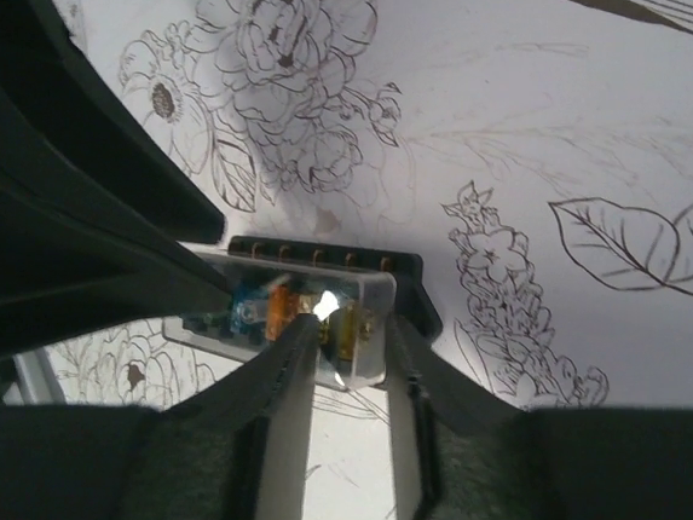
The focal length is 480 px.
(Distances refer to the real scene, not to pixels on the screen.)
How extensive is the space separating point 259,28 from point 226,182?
0.074 metres

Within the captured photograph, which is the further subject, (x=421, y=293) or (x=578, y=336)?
(x=421, y=293)

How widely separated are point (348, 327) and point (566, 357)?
71 mm

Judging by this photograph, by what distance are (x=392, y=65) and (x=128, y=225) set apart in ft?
0.385

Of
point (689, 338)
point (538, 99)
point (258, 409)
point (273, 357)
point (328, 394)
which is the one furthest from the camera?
point (328, 394)

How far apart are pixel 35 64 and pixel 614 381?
0.620ft

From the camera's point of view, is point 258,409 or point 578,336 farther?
point 578,336

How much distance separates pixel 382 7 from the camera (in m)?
0.190

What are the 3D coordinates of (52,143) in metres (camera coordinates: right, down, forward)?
(-0.088, -0.035, 0.144)

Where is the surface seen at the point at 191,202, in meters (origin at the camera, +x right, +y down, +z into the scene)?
(-0.056, -0.021, 0.173)

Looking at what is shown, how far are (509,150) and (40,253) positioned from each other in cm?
14.7

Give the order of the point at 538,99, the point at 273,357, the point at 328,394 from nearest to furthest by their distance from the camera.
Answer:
the point at 273,357
the point at 538,99
the point at 328,394

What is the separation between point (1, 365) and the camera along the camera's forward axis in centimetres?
34.4

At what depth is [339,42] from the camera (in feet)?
0.660

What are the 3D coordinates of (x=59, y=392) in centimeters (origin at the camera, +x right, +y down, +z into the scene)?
(-19.1, 8.8, 31.7)

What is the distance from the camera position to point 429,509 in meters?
0.062

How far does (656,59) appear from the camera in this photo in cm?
14.0

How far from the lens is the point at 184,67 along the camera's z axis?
0.253m

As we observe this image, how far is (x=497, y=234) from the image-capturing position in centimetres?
16.4

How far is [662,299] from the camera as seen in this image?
0.452 ft

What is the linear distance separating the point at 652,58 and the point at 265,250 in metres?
0.155

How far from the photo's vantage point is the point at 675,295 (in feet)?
0.446

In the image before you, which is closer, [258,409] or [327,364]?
[258,409]
